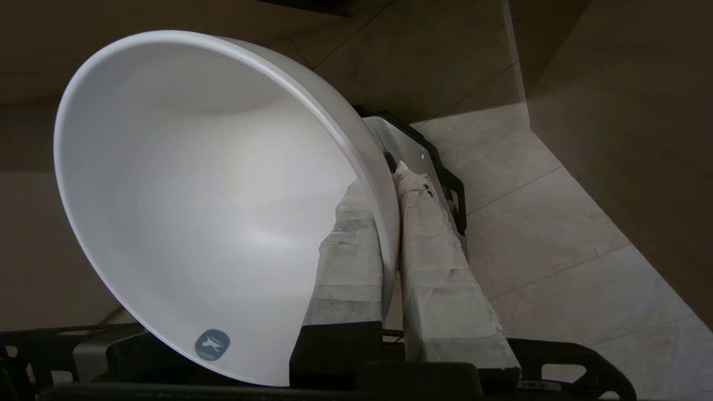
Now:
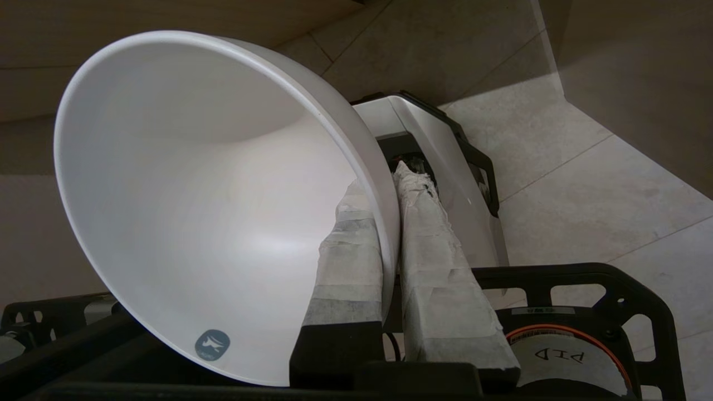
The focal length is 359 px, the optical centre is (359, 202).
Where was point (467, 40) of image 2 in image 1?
[446, 63]
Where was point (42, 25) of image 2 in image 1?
[31, 54]
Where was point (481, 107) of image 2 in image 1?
[454, 127]
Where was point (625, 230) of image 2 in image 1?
[570, 247]
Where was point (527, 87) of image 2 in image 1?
[498, 113]
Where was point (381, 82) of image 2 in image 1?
[361, 94]
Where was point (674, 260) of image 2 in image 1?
[607, 274]
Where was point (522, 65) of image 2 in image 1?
[495, 93]
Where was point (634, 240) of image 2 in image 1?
[577, 256]
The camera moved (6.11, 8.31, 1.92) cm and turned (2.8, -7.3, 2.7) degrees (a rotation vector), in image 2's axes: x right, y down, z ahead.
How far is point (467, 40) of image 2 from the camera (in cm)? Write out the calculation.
In image 1: (446, 63)
Lens distortion: small
Corrected for the turn = (446, 63) rotated by (-2.8, 7.3, -2.7) degrees = (488, 73)
Parallax in y = 73 - 40 = 33 px
Pixels from centre = 73 - 202 = -129 px
Depth = (focal length · move down - pixels from centre · move ahead) / parallax = (359 · 8.31 - (-129) · 1.92) / 33 = (2983.29 - (-247.68)) / 33 = 3230.97 / 33 = 97.9 cm
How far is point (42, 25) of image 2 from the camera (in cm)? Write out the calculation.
In image 1: (31, 54)
Lens distortion: small
Corrected for the turn = (31, 54) rotated by (-2.8, 7.3, -2.7) degrees = (106, 100)
Parallax in y = 100 - 25 = 75 px
Pixels from centre = 100 - 202 = -102 px
Depth = (focal length · move down - pixels from centre · move ahead) / parallax = (359 · 8.31 - (-102) · 1.92) / 75 = (2983.29 - (-195.84)) / 75 = 3179.13 / 75 = 42.4 cm
